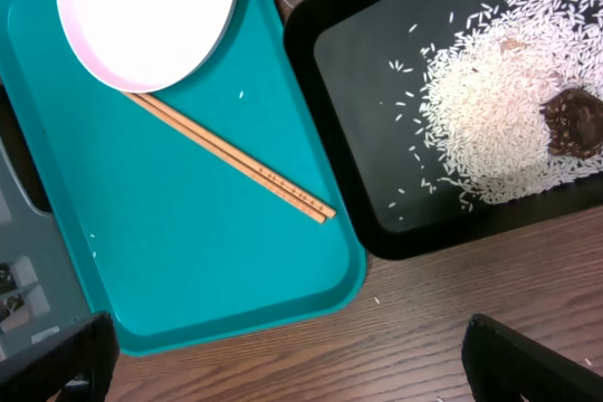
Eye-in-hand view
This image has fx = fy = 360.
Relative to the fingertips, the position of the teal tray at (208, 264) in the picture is higher.
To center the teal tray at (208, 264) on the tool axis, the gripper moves 8cm left and 13cm down.
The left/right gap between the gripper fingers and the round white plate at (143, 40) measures 13cm left.
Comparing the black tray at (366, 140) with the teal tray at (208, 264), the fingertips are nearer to the black tray.
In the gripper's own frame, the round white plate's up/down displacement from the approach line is 7cm up.
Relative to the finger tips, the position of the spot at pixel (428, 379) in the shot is lower.
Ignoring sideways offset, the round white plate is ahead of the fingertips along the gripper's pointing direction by 28cm.
